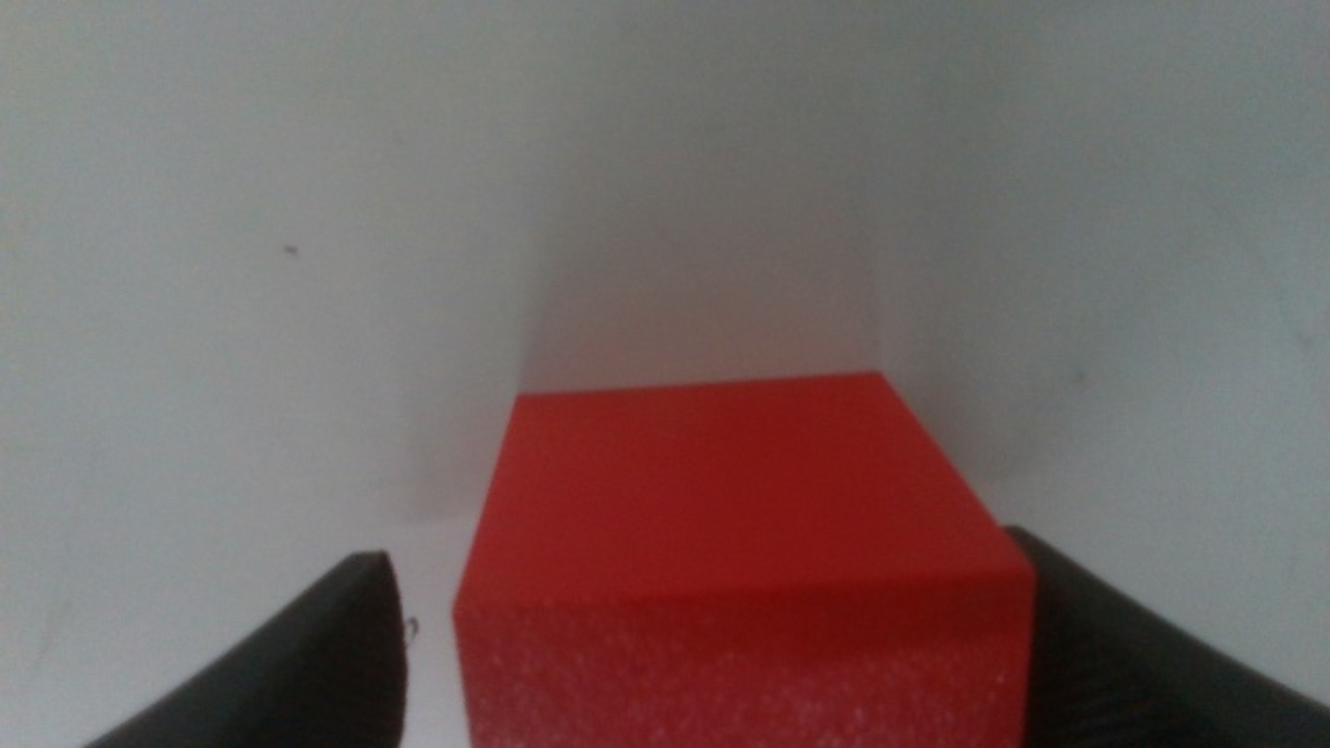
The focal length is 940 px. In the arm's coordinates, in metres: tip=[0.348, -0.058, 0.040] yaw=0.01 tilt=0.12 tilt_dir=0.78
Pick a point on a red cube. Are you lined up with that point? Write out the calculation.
Red cube: at (740, 551)
Spot straight below the gripper: (695, 619)
Gap right in the image ≈ 0.002 m
Gap up in the image ≈ 0.019 m
Image right, in the arm's axes = (cos(yaw), sin(yaw)) = (cos(0.01), sin(0.01)) = (1.000, 0.010)
Image up, in the arm's axes = (-sin(yaw), cos(yaw)) = (-0.010, 1.000)
Move = gap right × image right + gap up × image up = 0.002 × (1.000, 0.010) + 0.019 × (-0.010, 1.000) = (0.002, 0.019) m
Target = tip + move = (0.348, -0.058) + (0.002, 0.019) = (0.350, -0.039) m
Length of the move = √(0.002² + 0.019²) = 0.019 m
Lined up (within 0.02 m)? 0.019 < 0.02, so yes
